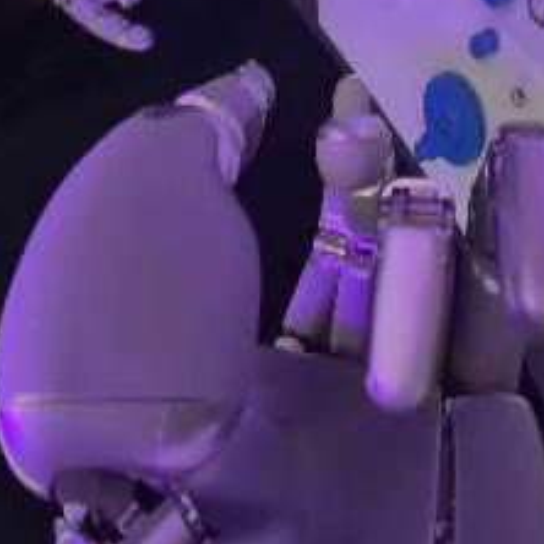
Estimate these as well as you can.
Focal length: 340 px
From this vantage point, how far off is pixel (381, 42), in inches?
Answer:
10.2 inches
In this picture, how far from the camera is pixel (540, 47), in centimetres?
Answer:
11.5 centimetres
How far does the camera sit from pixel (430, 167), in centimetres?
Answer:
26.2 centimetres
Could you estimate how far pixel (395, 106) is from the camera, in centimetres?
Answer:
28.2 centimetres
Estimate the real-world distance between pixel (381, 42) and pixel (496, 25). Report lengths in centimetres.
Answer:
13.4 centimetres
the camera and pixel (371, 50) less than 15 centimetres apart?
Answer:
No
